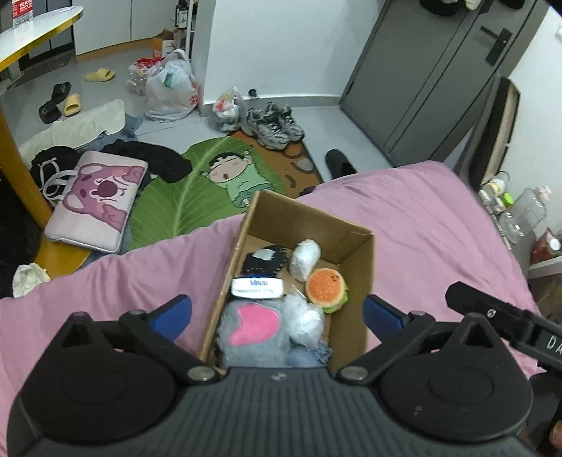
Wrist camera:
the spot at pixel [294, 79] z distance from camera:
121.8 centimeters
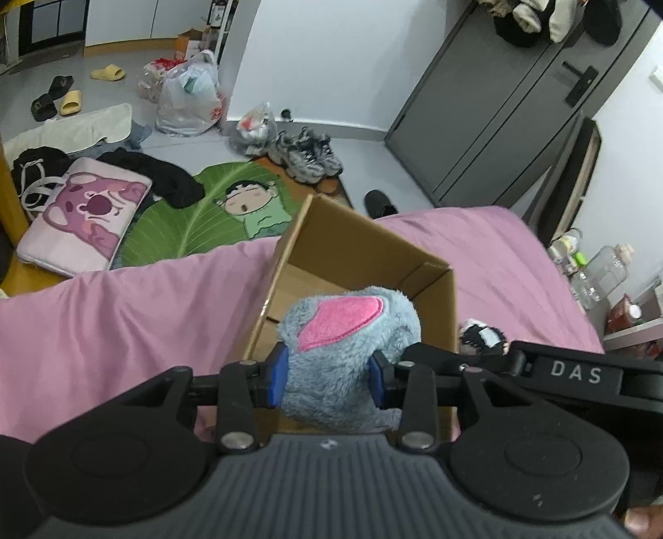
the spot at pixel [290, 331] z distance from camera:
14.6 centimeters
